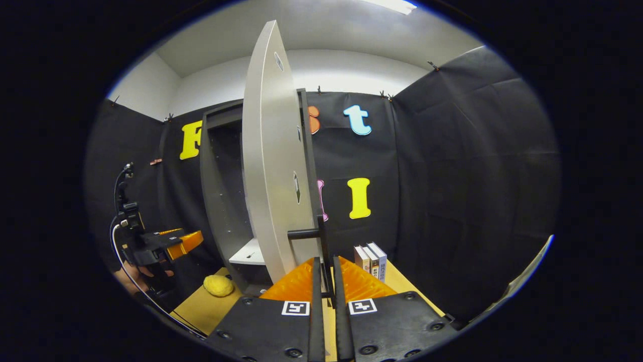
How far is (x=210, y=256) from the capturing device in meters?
0.735

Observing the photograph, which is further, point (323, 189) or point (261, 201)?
point (323, 189)

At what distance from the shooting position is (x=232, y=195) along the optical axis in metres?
0.596

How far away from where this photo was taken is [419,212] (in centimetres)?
82.5

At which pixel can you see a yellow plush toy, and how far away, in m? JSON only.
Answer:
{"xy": [219, 285], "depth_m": 0.464}

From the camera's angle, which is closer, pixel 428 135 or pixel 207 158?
pixel 207 158

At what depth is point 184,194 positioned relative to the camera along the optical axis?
70.1 centimetres

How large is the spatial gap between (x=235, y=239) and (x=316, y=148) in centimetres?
70.8

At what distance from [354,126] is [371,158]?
258 millimetres

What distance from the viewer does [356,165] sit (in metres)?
0.977

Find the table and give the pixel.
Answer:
[200,312]

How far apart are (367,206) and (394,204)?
0.653 ft

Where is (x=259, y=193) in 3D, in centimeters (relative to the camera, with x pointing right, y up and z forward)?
(-4.0, -0.9, 9.8)

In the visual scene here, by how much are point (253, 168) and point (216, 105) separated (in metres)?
1.071

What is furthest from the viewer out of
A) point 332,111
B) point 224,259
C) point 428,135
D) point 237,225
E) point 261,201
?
point 332,111

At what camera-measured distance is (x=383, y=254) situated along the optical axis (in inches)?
19.96

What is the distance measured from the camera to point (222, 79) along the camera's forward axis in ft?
2.619

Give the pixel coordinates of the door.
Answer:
(270, 171)

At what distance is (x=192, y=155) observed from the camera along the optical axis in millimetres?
726

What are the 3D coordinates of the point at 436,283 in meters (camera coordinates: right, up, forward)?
(0.663, -0.660, 0.565)
